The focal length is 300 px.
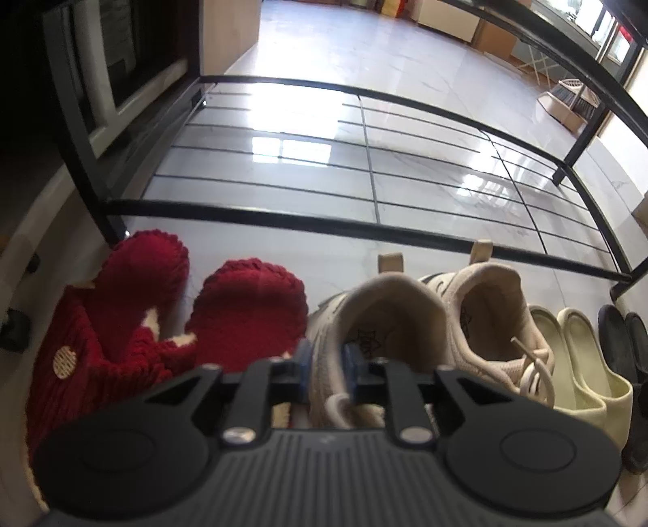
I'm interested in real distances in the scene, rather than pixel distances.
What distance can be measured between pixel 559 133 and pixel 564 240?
82.1cm

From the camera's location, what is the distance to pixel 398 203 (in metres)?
0.362

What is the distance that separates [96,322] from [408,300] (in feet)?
0.800

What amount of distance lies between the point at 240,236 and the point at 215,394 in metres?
0.234

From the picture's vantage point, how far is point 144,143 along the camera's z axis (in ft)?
0.880

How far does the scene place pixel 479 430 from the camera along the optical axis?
0.056 m

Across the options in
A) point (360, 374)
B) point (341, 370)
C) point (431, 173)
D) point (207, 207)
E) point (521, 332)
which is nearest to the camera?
point (360, 374)

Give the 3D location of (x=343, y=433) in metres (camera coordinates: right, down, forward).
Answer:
(0.004, 0.035, 0.060)

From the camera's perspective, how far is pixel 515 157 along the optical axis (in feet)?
1.728

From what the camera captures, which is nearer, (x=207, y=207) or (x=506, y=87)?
(x=207, y=207)

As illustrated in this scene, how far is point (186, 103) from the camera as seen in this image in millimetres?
360

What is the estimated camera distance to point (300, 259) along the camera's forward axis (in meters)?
0.294

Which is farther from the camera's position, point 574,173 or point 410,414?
point 574,173

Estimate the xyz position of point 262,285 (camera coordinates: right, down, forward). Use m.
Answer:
(-0.054, 0.009, 0.248)

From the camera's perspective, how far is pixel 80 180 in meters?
0.182

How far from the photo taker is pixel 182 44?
0.344m

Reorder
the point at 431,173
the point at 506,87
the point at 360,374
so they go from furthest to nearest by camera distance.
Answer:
the point at 506,87, the point at 431,173, the point at 360,374

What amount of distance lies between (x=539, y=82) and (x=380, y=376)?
266.5cm

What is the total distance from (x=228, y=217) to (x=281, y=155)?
17.4 cm

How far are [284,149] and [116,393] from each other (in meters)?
0.352

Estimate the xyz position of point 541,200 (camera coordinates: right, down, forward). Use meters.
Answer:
(0.417, -0.144, 0.459)

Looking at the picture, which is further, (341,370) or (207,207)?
(207,207)

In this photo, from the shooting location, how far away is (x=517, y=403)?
0.208 ft
